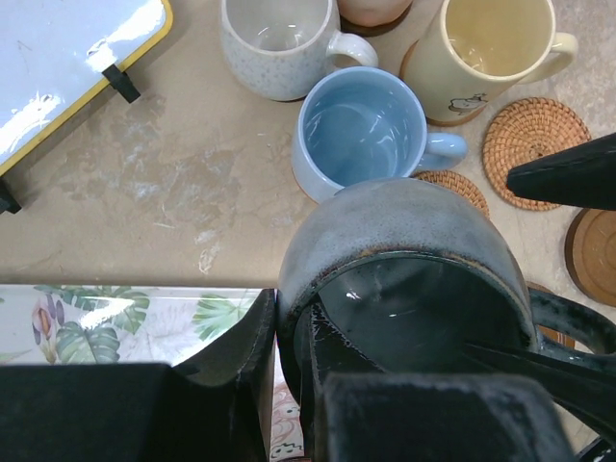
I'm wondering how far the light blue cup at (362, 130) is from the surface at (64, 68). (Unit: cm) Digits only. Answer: 25.7
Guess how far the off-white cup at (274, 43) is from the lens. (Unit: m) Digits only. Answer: 0.344
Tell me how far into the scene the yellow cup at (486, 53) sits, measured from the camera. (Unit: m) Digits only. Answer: 0.334
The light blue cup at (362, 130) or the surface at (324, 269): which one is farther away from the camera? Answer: light blue cup at (362, 130)
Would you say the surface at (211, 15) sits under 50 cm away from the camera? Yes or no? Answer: Yes.
